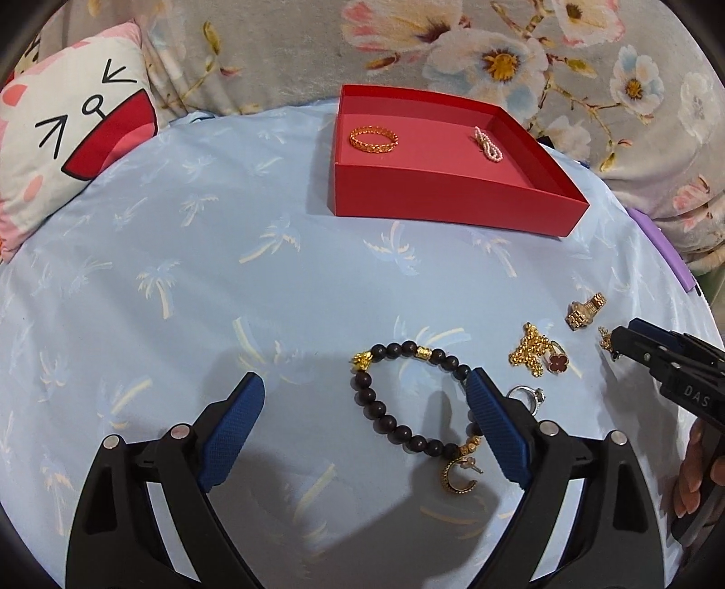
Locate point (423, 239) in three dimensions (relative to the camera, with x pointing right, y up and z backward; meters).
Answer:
(0.046, 0.041, -0.206)

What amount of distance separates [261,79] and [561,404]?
1.857 ft

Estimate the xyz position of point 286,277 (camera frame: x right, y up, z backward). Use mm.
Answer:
(-47, 10, -167)

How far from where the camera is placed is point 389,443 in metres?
0.111

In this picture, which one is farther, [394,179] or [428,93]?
[428,93]

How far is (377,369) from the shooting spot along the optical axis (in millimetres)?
135

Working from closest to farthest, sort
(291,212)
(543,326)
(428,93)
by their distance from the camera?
(543,326)
(291,212)
(428,93)

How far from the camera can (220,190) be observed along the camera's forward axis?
225 millimetres

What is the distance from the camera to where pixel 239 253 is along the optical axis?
17.6 centimetres

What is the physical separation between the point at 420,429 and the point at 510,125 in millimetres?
402

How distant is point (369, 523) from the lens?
0.086 metres

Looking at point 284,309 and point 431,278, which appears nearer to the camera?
point 284,309

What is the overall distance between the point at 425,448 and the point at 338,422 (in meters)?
0.040

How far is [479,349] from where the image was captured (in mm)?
148

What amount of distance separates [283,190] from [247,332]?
148mm

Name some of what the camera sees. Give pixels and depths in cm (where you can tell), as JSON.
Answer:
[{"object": "grey floral blanket", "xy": [498, 54]}, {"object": "dark bead bracelet", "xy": [375, 410]}, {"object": "gold hoop earring", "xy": [457, 476]}, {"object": "cat-face pillow", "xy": [67, 149]}, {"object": "red box", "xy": [453, 195], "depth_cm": 19.7}, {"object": "gold bangle", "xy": [374, 138]}]

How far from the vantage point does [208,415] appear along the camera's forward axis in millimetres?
76

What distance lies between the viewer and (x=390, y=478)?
0.100 m
